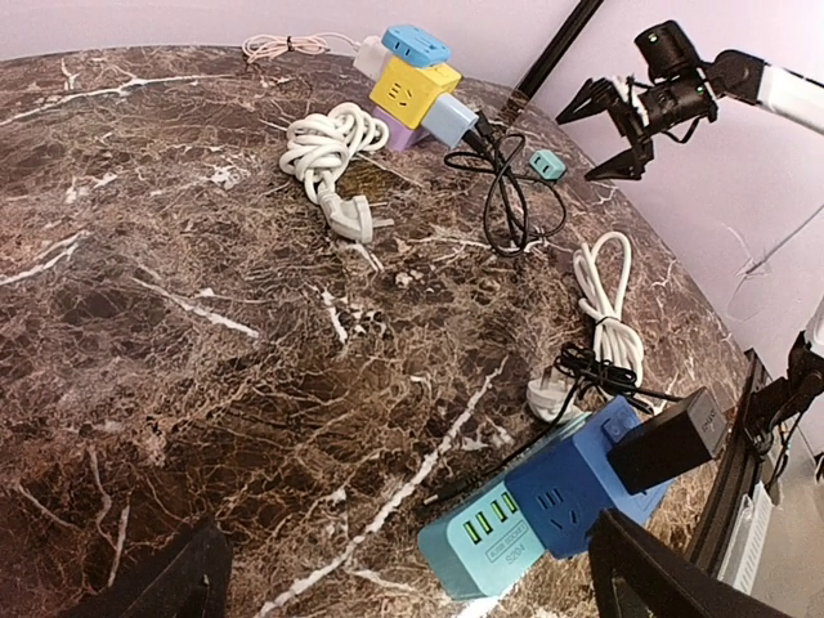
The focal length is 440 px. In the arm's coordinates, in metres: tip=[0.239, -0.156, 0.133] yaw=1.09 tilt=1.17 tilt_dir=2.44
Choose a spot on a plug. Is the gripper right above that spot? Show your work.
Plug: pixel (374, 57)
Going straight down, the gripper lands at: (290, 578)
Gap right in the picture ≈ -0.009 m (measured parallel to the ground, though from here the point appears right of the landing spot)
Gap up in the picture ≈ 0.437 m
Picture right, in the arm's axes = (cos(yaw), sin(yaw)) = (cos(1.09), sin(1.09)) = (0.462, 0.887)
Picture up, in the arm's axes = (-sin(yaw), cos(yaw)) = (-0.887, 0.462)
Move = gap right * picture right + gap up * picture up = -0.009 * (0.462, 0.887) + 0.437 * (-0.887, 0.462) = (-0.392, 0.194) m
New position = tip + move = (0.239, -0.156) + (-0.392, 0.194) = (-0.153, 0.038) m
Distance to move = sqrt((-0.392)^2 + 0.194^2) = 0.437 m
Lined up (within 0.02 m)? 0.437 >= 0.02, so no
